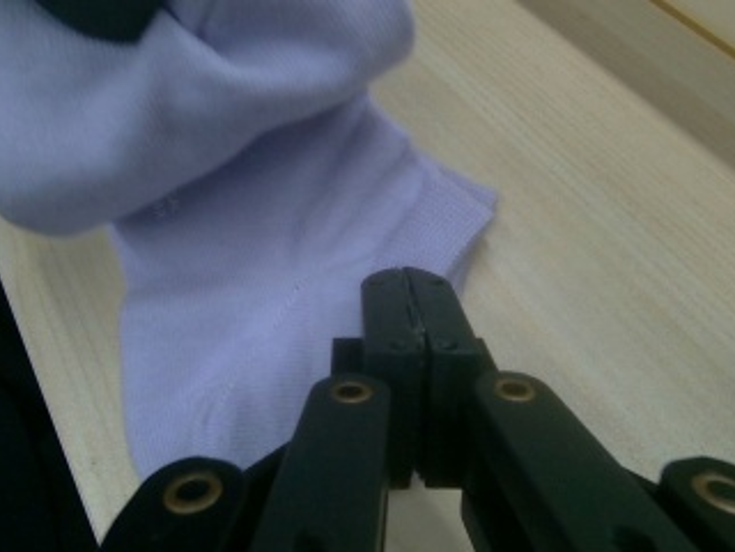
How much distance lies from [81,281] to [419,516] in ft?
0.348

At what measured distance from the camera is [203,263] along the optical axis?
12.9cm

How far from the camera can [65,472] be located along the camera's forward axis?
0.204 m

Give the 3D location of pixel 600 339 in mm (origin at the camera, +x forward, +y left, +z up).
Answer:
(117, -54, -15)

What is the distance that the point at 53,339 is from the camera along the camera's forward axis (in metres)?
0.128

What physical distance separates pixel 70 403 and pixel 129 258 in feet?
0.129

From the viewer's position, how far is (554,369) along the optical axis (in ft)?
0.379

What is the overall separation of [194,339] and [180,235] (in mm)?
28

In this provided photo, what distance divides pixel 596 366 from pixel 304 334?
67mm

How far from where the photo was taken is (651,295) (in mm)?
120

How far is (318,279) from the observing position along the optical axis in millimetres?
116

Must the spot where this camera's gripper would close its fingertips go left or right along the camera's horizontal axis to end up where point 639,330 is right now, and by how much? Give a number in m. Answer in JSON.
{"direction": "right", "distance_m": 0.058}

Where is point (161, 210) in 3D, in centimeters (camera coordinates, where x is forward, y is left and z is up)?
(13.2, 5.5, 1.8)

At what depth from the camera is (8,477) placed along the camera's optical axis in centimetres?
20.1

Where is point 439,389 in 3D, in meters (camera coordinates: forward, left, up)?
(0.071, -0.010, -0.016)

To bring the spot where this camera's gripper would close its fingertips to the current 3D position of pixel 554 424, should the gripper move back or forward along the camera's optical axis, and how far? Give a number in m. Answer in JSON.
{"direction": "back", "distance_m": 0.053}

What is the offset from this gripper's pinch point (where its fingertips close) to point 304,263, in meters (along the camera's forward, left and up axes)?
(0.014, 0.022, 0.012)

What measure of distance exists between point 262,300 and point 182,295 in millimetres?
23

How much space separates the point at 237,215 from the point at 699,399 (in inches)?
4.65

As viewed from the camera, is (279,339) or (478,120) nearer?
(279,339)

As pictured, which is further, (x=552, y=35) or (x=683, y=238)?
(x=552, y=35)

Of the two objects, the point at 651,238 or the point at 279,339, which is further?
the point at 651,238

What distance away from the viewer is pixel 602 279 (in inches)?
4.84

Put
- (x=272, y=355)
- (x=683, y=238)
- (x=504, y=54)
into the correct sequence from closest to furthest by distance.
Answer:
(x=272, y=355) → (x=683, y=238) → (x=504, y=54)

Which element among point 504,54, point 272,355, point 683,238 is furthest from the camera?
point 504,54

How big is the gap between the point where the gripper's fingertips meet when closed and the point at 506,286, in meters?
0.031

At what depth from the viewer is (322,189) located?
0.444ft
